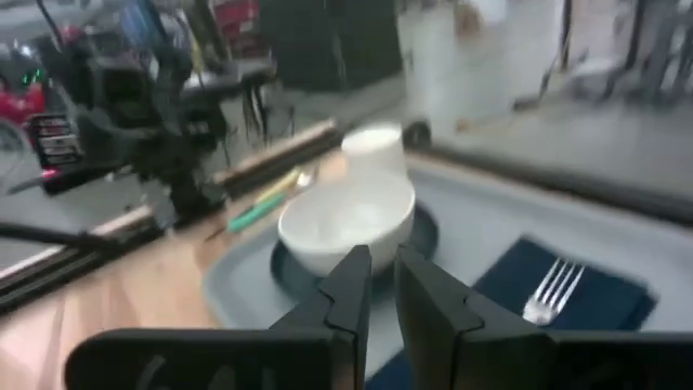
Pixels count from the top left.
Question: wrist camera vertical offset from the gripper axis to the dark round plate near (295, 277)
(Unit: cm)
Answer: Down 16.7cm.

Question: does the white cup near (371, 145) fall within 20cm of gripper tips
True or false?
Answer: False.

Question: Align with the dark round plate near (295, 277): left or right?
Answer: Left.

Question: fingertips—the white bowl near (352, 211) distance? (Unit: cm)
Answer: 32.9cm.

Question: The dark round plate near (295, 277) is how far from the camera? (Unit: cm)
Answer: 39.2cm.

